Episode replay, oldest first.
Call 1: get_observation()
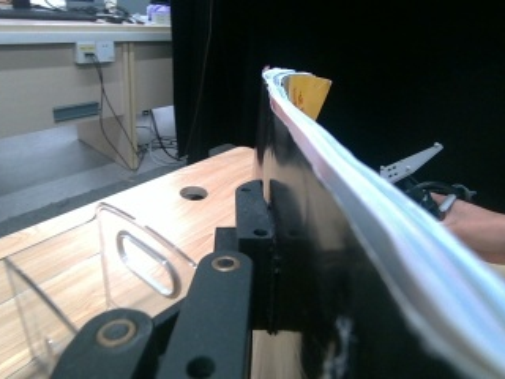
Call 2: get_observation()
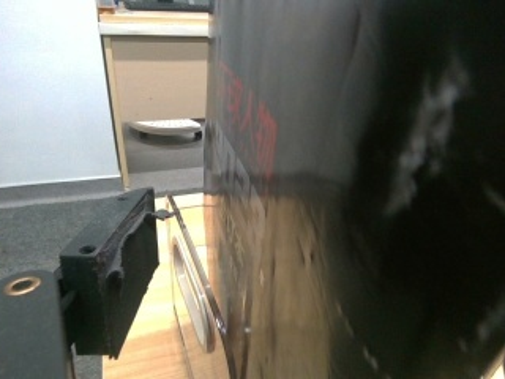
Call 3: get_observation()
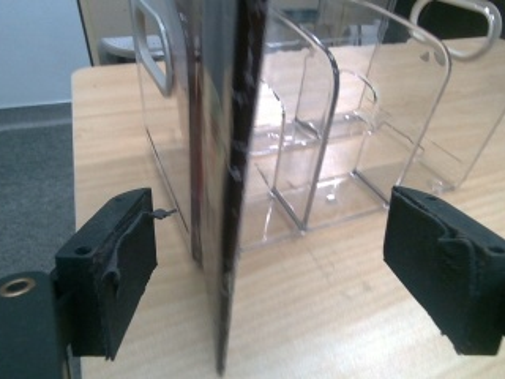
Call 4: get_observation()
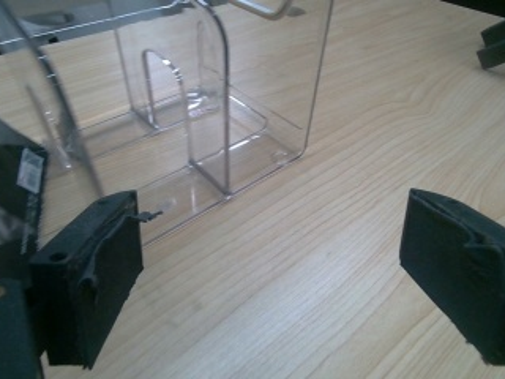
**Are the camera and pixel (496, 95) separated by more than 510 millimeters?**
No

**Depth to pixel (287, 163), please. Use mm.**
273 millimeters

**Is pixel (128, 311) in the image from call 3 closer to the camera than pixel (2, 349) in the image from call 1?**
Yes

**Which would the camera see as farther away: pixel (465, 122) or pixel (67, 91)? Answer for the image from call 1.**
Pixel (67, 91)

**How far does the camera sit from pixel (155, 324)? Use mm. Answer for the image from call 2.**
313 millimeters

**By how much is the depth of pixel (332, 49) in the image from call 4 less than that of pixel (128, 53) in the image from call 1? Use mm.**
1124 millimeters

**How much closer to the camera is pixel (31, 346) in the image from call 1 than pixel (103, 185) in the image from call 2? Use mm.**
1253 millimeters

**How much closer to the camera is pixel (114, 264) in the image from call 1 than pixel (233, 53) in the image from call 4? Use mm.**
104 millimeters

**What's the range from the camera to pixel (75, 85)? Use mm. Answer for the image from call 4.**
341 millimeters

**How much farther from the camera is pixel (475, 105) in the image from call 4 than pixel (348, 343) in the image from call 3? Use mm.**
171 millimeters

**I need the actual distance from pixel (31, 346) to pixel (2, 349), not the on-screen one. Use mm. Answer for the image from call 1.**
45 millimeters

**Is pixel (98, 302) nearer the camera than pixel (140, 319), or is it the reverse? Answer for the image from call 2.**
Pixel (98, 302)

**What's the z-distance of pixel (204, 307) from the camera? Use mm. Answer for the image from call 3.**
193 millimeters

